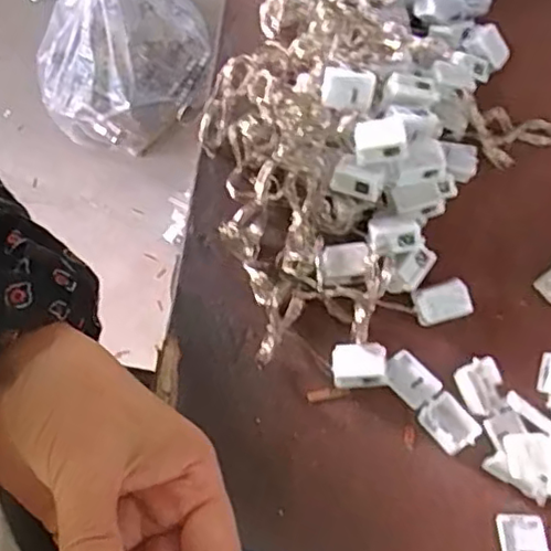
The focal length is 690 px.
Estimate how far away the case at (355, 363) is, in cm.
35.8
